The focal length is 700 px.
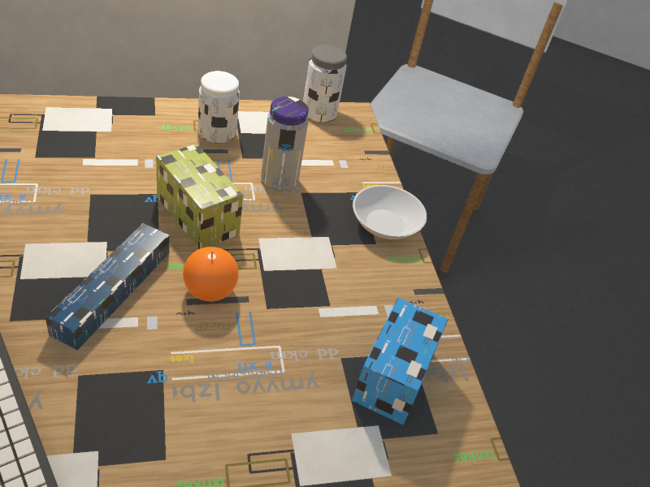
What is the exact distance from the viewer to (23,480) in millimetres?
700

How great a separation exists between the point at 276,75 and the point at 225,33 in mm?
149

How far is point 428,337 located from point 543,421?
52.30 inches

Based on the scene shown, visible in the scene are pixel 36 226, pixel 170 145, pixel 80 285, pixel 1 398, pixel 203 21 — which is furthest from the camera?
pixel 203 21

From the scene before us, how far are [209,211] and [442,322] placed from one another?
34.0cm

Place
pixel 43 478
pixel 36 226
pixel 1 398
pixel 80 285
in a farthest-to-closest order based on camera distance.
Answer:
pixel 36 226 → pixel 80 285 → pixel 1 398 → pixel 43 478

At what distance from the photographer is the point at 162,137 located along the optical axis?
1140mm

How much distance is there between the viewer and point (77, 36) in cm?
136.6

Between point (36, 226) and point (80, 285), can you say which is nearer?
point (80, 285)

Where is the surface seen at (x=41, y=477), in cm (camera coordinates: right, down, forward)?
(-28.6, 23.6, 70.1)

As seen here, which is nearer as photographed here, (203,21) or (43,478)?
(43,478)

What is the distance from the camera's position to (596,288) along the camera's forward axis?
2.42m

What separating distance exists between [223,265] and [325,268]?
0.553ft

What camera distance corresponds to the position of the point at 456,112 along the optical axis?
222.4 centimetres

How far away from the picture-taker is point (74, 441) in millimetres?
751

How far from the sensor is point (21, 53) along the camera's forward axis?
4.496ft

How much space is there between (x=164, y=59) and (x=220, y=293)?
28.93 inches

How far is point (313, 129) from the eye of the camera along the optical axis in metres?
1.22

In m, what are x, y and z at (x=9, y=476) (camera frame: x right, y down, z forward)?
(-0.316, 0.233, 0.698)

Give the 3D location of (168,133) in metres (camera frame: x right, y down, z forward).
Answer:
(-0.258, -0.182, 1.150)

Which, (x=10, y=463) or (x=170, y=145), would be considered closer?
(x=10, y=463)

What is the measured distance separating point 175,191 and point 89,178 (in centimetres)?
16.6

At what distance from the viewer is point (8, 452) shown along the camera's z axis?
2.344ft
